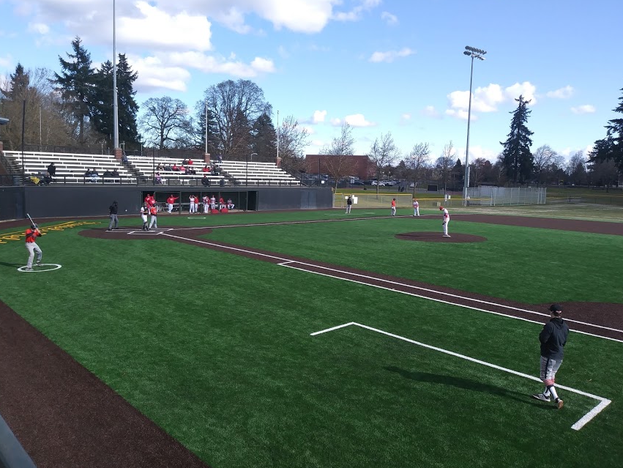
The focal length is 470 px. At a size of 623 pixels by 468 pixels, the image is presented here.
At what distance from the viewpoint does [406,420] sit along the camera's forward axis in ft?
23.5

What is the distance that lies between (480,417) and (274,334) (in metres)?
4.90

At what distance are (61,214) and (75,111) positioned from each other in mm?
49279

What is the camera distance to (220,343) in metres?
10.1

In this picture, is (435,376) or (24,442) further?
(435,376)

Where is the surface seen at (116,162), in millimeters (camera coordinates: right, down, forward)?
(-18847, -6941, 45765)

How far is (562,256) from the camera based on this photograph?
2265 cm

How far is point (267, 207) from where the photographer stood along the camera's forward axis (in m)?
49.3

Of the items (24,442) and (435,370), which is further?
(435,370)

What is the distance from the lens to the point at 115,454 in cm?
623

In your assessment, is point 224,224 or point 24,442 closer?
point 24,442

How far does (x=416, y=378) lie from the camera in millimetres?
8689

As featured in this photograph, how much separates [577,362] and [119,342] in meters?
9.48

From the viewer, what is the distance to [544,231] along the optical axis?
3383 centimetres

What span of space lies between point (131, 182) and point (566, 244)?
34447mm

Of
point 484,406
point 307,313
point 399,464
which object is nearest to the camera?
point 399,464

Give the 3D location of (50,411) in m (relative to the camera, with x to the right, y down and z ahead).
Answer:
(-4.03, 2.74, 7.30)

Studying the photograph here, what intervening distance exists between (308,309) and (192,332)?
3328 millimetres

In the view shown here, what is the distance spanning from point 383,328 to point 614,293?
906cm

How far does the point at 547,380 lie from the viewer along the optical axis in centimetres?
776

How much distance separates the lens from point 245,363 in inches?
360

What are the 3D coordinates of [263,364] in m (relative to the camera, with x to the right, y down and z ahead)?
(-0.93, 2.51, 9.12)

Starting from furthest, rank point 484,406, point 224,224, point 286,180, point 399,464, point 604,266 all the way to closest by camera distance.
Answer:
point 286,180 → point 224,224 → point 604,266 → point 484,406 → point 399,464
